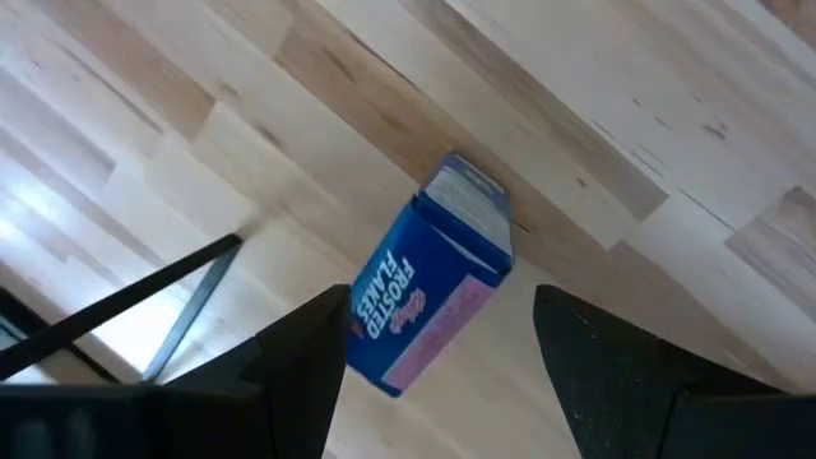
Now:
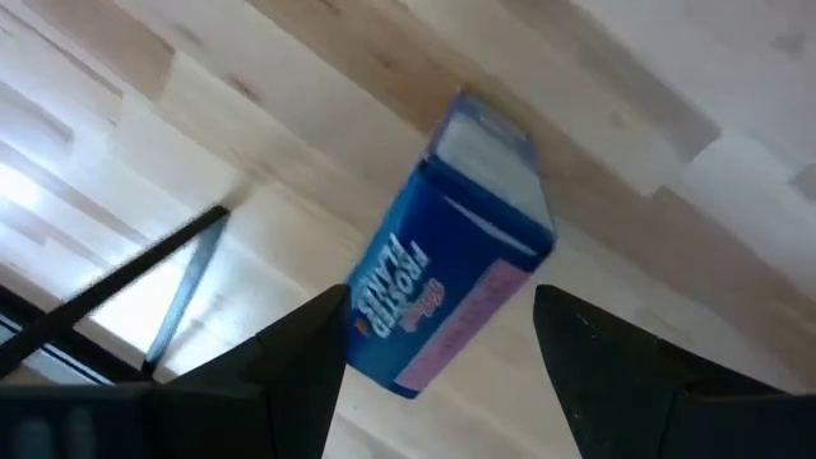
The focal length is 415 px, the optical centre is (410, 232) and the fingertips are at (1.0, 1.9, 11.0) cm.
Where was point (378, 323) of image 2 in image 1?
[371, 325]
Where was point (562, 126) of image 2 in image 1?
[536, 186]
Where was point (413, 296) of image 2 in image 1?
[401, 303]
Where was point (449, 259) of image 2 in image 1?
[430, 272]
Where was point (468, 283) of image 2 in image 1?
[445, 293]
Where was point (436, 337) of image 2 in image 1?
[418, 339]
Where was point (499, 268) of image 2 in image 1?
[469, 282]
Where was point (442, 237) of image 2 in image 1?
[426, 255]
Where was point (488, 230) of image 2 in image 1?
[462, 251]
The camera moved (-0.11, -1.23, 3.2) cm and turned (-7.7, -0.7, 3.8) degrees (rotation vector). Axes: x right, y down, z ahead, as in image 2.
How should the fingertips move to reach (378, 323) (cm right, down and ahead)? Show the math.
Match in image 1: (371, 325)
Lens distortion: small
With the camera's turn undone = (371, 325) rotated by (7.7, 0.7, -3.8) degrees = (381, 270)
Parallax in y = 270 - 323 = -53 px
Pixels from centre = 270 - 232 = 38 px
Depth = (focal length × move down - pixels from centre × move ahead) / parallax = (415 × (-1.23) - 38 × 3.2) / (-53) = (-510.45 - 121.6) / (-53) = -632.05 / (-53) = 11.9 cm
Right of the camera = (x - centre x) × depth / focal length = (378 - 410) × 11.9 / 415 = -0.9 cm
Down from the camera = (y - centre y) × depth / focal length = (323 - 232) × 11.9 / 415 = 2.6 cm
From the fingertips = (right, down, depth) - fingertips = (-0.9, 2.6, 11.9) - (1.0, 1.9, 11.0) = (-1.9, 0.7, 0.9) cm
Is that point where the fingertips would close? maybe
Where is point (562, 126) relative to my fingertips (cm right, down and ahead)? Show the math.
Match in image 1: (536, 186)
Lens distortion: small
With the camera's turn undone = (536, 186) rotated by (7.7, 0.7, -3.8) degrees = (540, 119)
Parallax in x = 540 - 562 = -22 px
Pixels from centre = 540 - 410 = 130 px
Depth = (focal length × move right - pixels from centre × move ahead) / parallax = (415 × (-0.11) - 130 × 3.2) / (-22) = (-45.65 - 416) / (-22) = -461.65 / (-22) = 21.0 cm
Right of the camera = (x - centre x) × depth / focal length = (562 - 410) × 21.0 / 415 = 7.7 cm
Down from the camera = (y - centre y) × depth / focal length = (126 - 232) × 21.0 / 415 = -5.4 cm
From the fingertips = (right, down, depth) - fingertips = (7.7, -5.4, 21.0) - (1.0, 1.9, 11.0) = (6.7, -7.3, 10.0) cm
Is that point where the fingertips would close? no
